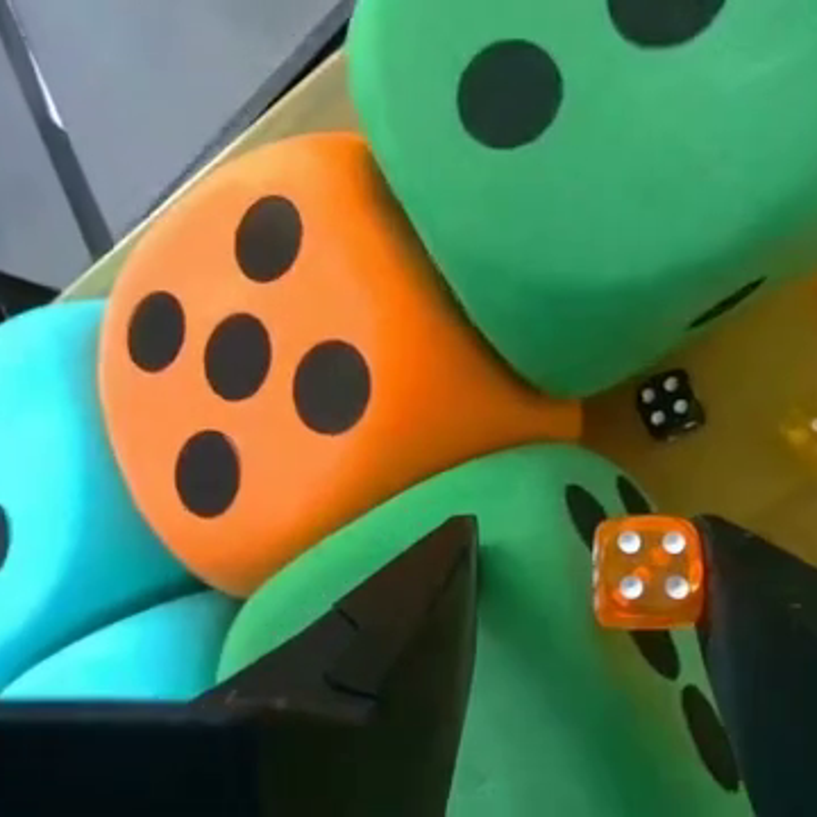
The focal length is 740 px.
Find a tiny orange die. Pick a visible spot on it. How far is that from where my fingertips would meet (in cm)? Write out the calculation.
Where the fingertips would meet: at (587, 543), depth ≈ 11.0 cm
Tiny orange die: at (650, 570), depth ≈ 9.7 cm
Ahead = object depth - fingertip depth = 9.7 - 11.0 = -1.3 cm
Right of the fingertips ≈ 0.7 cm
Down from the fingertips ≈ 0.2 cm
Straight-line distance = √(ahead² + right² + down²) = √((-1.3)² + 0.7² + 0.2²) = 1.5 cm
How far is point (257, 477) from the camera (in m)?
0.13
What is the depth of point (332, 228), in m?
0.12
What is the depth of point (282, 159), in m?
0.13
